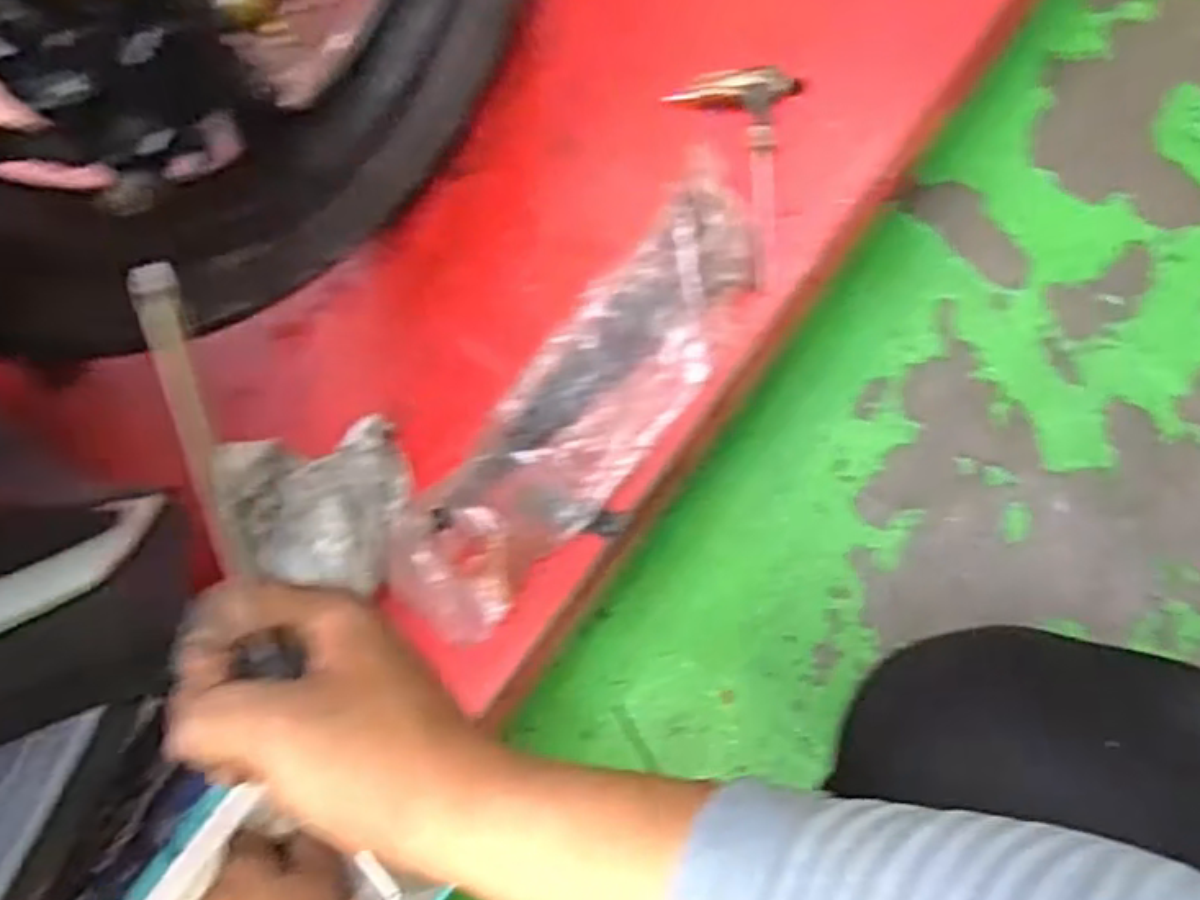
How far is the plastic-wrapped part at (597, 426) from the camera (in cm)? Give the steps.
Edge pixels: (751, 217), (422, 617)
Actual span ≈ 30.0 cm
Span in pixels = √((751 - 422)² + (617 - 217)²) = 518 px
Focal length ≈ 970 px
Depth = focal length · actual span / span in pixels = 970 · 30.0 / 518 = 56.2 cm
